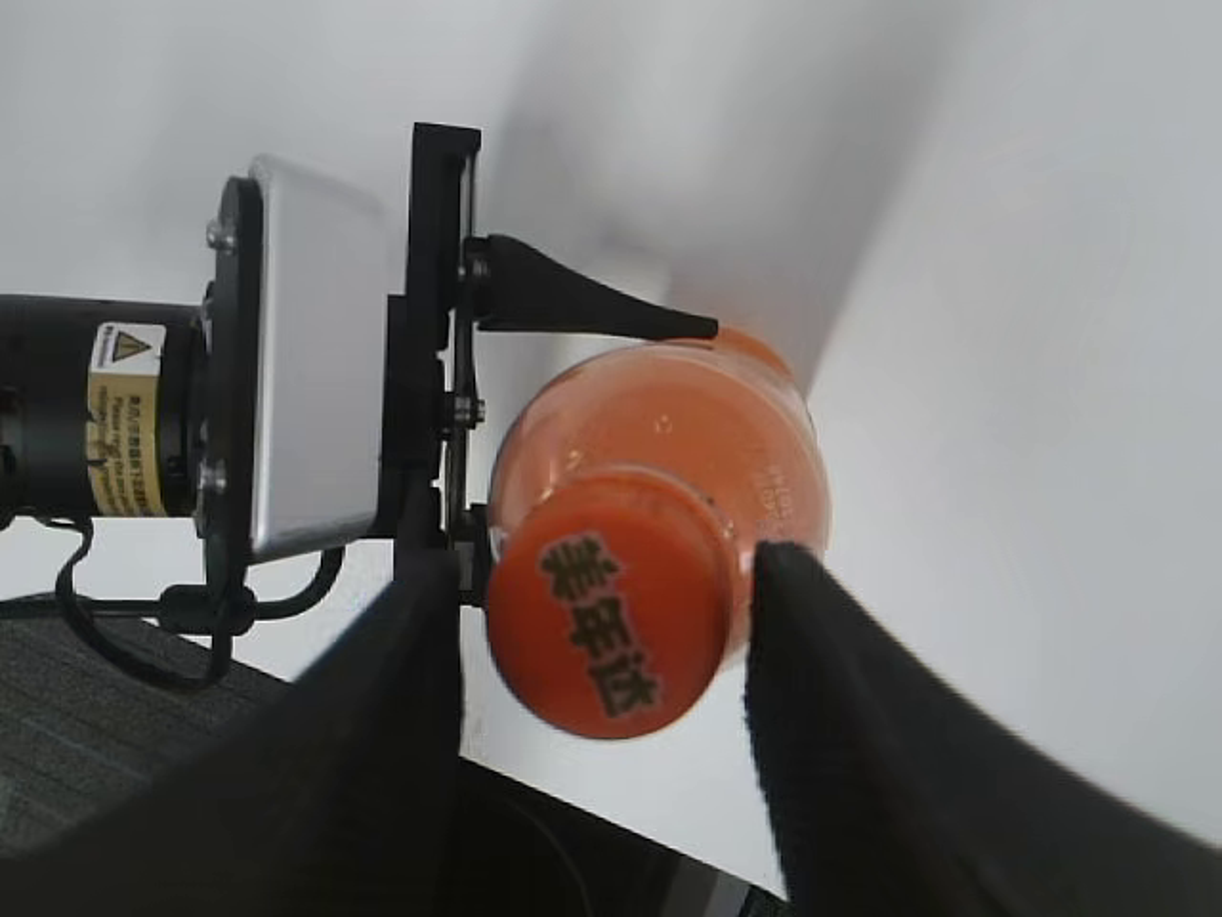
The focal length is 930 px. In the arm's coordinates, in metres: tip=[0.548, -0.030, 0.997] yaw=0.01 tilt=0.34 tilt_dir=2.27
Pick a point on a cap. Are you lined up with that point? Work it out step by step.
Cap: at (608, 627)
Going straight down, the gripper lands at: (606, 620)
Error right in the image: about 0.003 m
Error up in the image: about 0.004 m
Image right, in the arm's axes = (cos(yaw), sin(yaw)) = (cos(0.01), sin(0.01)) = (1.000, 0.010)
Image up, in the arm's axes = (-sin(yaw), cos(yaw)) = (-0.010, 1.000)
Move = error right * image right + error up * image up = 0.003 * (1.000, 0.010) + 0.004 * (-0.010, 1.000) = (0.003, 0.004) m
New position = tip + move = (0.548, -0.030) + (0.003, 0.004) = (0.551, -0.026) m
Distance to move = sqrt(0.003^2 + 0.004^2) = 0.005 m
Lined up (within 0.02 m)? 0.005 < 0.02, so yes
